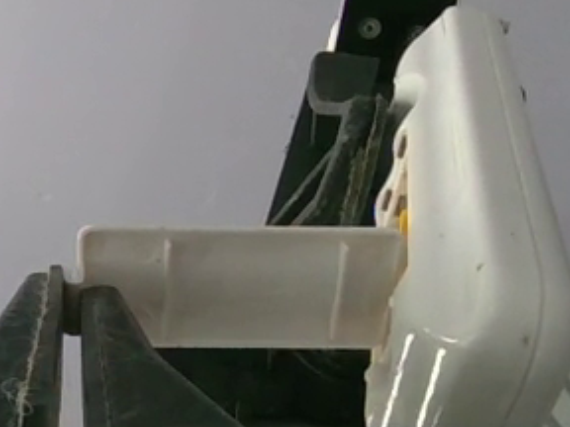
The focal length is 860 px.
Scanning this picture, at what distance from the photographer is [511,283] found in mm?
123

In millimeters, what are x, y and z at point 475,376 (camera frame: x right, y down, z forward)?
(24, 22, 122)

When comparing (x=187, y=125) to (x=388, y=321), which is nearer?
(x=388, y=321)

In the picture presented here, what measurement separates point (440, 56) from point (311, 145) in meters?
0.10

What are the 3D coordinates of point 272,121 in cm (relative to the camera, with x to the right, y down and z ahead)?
(-1.2, -6.9, 65.0)

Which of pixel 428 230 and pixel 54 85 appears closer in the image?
pixel 428 230

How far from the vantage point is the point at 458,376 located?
123 millimetres

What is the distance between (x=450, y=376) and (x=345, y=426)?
0.24 m

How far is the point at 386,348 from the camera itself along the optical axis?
150 mm

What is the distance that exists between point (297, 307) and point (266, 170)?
0.51 meters

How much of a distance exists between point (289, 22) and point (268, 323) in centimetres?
50.6

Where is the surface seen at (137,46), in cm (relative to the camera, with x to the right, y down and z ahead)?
(-10.9, -12.4, 62.6)

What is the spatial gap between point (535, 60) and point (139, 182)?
0.29m

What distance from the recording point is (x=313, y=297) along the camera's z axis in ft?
0.49

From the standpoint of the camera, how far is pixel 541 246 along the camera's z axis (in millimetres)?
131

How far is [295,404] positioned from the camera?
35.4cm

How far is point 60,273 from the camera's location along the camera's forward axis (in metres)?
0.14

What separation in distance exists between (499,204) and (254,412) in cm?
22.7

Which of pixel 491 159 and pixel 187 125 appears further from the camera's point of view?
pixel 187 125

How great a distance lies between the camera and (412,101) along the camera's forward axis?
19.9 cm

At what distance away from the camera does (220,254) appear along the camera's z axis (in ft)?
0.48
